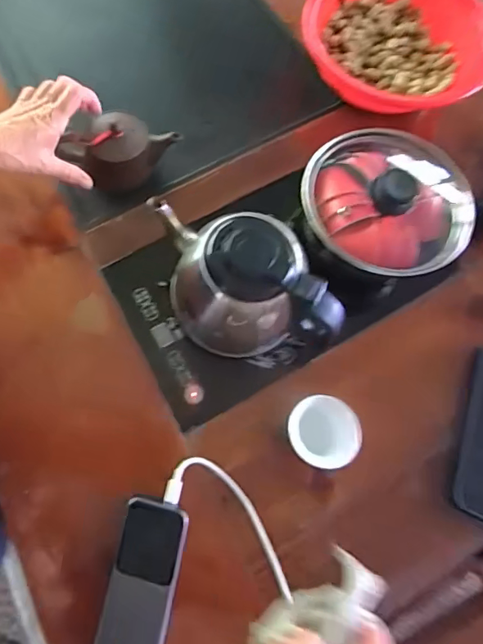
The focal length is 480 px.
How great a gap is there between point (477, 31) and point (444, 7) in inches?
3.31

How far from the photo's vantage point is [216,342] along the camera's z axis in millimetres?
495

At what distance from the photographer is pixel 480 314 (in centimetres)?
56.6

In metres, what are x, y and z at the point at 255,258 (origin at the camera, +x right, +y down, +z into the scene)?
(0.010, -0.056, 0.404)

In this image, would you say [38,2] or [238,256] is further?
[38,2]

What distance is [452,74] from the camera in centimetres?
57.5

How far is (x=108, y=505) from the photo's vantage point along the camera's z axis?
505 mm

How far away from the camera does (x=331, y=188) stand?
49.8 cm

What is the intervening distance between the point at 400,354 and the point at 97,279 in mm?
336

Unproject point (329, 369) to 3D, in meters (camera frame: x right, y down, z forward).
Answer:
(0.087, 0.043, 0.542)

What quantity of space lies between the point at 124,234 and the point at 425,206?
1.043 ft

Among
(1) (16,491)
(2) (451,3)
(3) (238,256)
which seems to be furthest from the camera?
(2) (451,3)

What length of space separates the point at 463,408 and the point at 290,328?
18.8 cm

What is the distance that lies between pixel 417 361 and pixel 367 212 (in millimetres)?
165

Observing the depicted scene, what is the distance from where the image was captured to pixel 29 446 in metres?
0.506

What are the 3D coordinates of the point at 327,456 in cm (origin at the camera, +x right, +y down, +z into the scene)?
(7.1, 11.4, 47.6)

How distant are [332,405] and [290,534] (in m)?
0.128

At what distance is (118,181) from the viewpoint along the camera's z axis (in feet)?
1.795

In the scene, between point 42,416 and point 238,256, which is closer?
point 238,256

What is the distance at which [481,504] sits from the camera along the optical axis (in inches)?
20.18

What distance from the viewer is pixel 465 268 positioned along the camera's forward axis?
569 mm

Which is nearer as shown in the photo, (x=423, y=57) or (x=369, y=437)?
(x=369, y=437)

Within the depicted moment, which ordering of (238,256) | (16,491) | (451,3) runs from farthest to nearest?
1. (451,3)
2. (16,491)
3. (238,256)
